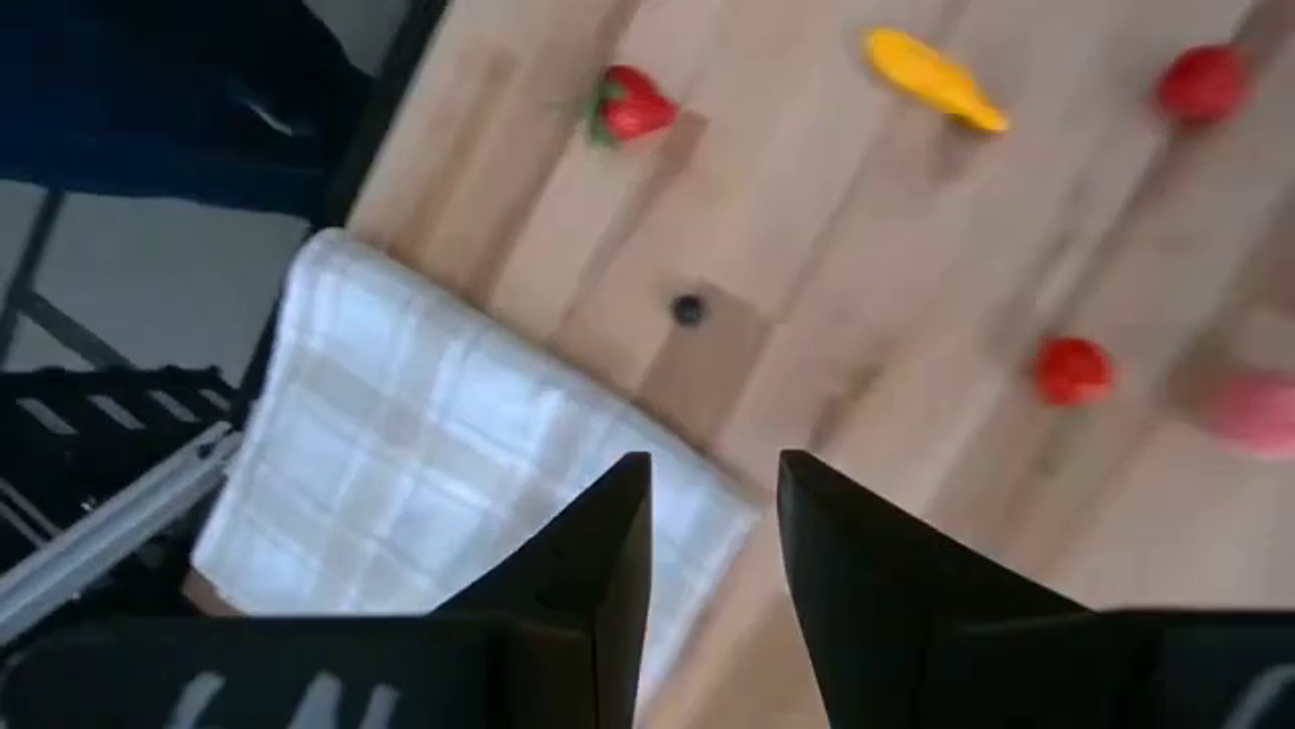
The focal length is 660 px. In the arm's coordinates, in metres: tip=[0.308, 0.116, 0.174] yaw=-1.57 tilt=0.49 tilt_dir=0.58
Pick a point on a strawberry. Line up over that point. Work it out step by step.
Strawberry: at (632, 110)
Spot straight below the gripper: (803, 426)
Error right in the picture ≈ -0.067 m
Error up in the picture ≈ 0.134 m
Picture right, in the arm's axes = (cos(yaw), sin(yaw)) = (cos(-1.57), sin(-1.57)) = (0.001, -1.000)
Picture up, in the arm's axes = (-sin(yaw), cos(yaw)) = (1.000, 0.001)
Move = error right × picture right + error up × picture up = -0.067 × (0.001, -1.000) + 0.134 × (1.000, 0.001) = (0.134, 0.067) m
Goal = tip + move = (0.308, 0.116) + (0.134, 0.067) = (0.442, 0.183) m
Distance to move = √(0.134² + 0.067²) = 0.150 m
Lined up before the move (within 0.02 m)? 0.150 ≥ 0.02, so no
